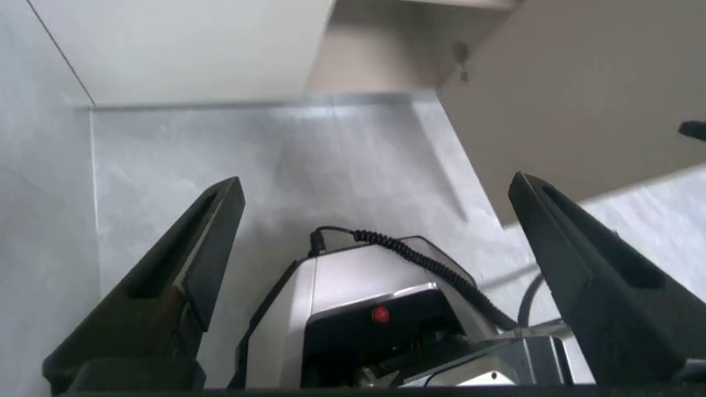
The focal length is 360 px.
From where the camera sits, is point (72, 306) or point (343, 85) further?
point (343, 85)

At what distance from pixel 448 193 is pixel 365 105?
0.346 metres

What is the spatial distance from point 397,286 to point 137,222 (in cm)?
54.7

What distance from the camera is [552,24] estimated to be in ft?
2.117

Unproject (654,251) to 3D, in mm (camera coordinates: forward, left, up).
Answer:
(1254, -1081, -169)

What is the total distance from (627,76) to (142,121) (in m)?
0.937

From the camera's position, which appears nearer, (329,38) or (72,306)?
(72,306)

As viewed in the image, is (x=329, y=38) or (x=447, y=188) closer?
(x=329, y=38)

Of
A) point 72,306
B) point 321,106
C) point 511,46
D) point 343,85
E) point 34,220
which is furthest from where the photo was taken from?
point 321,106

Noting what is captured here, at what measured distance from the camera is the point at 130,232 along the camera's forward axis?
73.4 centimetres

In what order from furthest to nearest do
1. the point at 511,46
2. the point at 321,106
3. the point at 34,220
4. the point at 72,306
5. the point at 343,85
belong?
1. the point at 321,106
2. the point at 343,85
3. the point at 511,46
4. the point at 72,306
5. the point at 34,220

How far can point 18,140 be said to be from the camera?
1.537 ft

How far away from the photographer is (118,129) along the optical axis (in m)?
0.778

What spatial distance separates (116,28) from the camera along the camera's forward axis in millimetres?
504

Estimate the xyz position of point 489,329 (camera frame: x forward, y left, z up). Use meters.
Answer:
(0.673, -0.262, -0.236)

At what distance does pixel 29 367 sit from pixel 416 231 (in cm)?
78.6

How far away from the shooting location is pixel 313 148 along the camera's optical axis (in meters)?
0.929

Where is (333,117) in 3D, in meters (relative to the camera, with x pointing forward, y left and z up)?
(0.974, 0.044, 0.235)

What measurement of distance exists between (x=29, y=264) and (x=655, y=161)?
0.924 m

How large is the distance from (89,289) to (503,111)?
90.0 centimetres

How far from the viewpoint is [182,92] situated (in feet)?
2.251

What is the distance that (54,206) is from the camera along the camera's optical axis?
0.549 m

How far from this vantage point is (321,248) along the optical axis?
636mm
